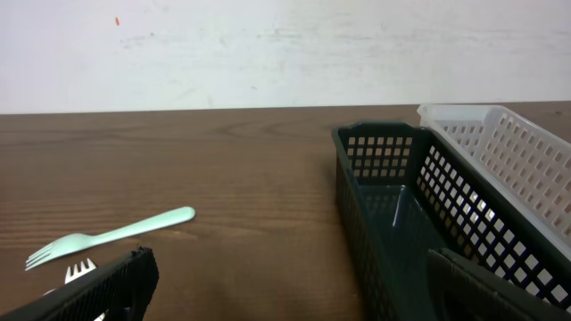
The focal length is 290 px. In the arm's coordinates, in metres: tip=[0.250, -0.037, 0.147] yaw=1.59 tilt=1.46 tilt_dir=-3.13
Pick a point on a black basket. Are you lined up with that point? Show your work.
Black basket: at (419, 204)
Going straight down, the gripper lands: below the image
Offset right in the image ≈ 0.171 m
Offset up in the image ≈ 0.212 m
Image right, in the arm's axes = (cos(yaw), sin(yaw)) = (cos(1.59), sin(1.59)) = (-0.019, 1.000)
Image up, in the arm's axes = (-sin(yaw), cos(yaw)) = (-1.000, -0.019)
Move = offset right × image right + offset up × image up = 0.171 × (-0.019, 1.000) + 0.212 × (-1.000, -0.019) = (-0.215, 0.167) m
Target = tip + move = (0.250, -0.037) + (-0.215, 0.167) = (0.035, 0.130) m
Distance to move = √((-0.215)² + 0.167²) = 0.272 m
Lined up (within 0.02 m)? 0.272 ≥ 0.02, so no
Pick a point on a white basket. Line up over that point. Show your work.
White basket: at (518, 155)
Going straight down, the gripper lands: below the image
Offset right in the image ≈ 0.293 m
Offset up in the image ≈ 0.243 m
Image right, in the arm's axes = (cos(yaw), sin(yaw)) = (cos(1.59), sin(1.59)) = (-0.019, 1.000)
Image up, in the arm's axes = (-sin(yaw), cos(yaw)) = (-1.000, -0.019)
Move = offset right × image right + offset up × image up = 0.293 × (-0.019, 1.000) + 0.243 × (-1.000, -0.019) = (-0.249, 0.288) m
Target = tip + move = (0.250, -0.037) + (-0.249, 0.288) = (0.001, 0.251) m
Distance to move = √((-0.249)² + 0.288²) = 0.381 m
Lined up already (within 0.02 m)? 0.381 ≥ 0.02, so no
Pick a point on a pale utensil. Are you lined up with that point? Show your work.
Pale utensil: at (76, 242)
Going straight down, the gripper lands: below the image
Offset right in the image ≈ -0.209 m
Offset up in the image ≈ 0.139 m
Image right, in the arm's axes = (cos(yaw), sin(yaw)) = (cos(1.59), sin(1.59)) = (-0.019, 1.000)
Image up, in the arm's axes = (-sin(yaw), cos(yaw)) = (-1.000, -0.019)
Move = offset right × image right + offset up × image up = -0.209 × (-0.019, 1.000) + 0.139 × (-1.000, -0.019) = (-0.135, -0.212) m
Target = tip + move = (0.250, -0.037) + (-0.135, -0.212) = (0.115, -0.249) m
Distance to move = √((-0.135)² + (-0.212)²) = 0.251 m
Lined up (within 0.02 m)? 0.251 ≥ 0.02, so no
